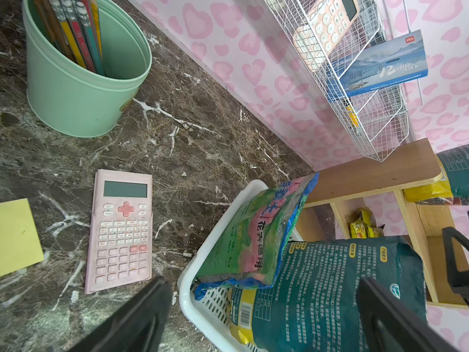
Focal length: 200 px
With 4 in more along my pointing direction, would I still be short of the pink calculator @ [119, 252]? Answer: Yes
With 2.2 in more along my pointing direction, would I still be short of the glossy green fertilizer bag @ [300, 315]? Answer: Yes
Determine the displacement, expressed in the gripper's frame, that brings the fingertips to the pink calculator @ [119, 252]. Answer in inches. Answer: 8.4 to the left / 5.6 down / 5.9 forward
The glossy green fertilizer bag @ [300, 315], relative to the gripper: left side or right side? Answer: right
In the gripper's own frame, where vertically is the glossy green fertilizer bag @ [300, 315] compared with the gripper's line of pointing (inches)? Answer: 7.9 down
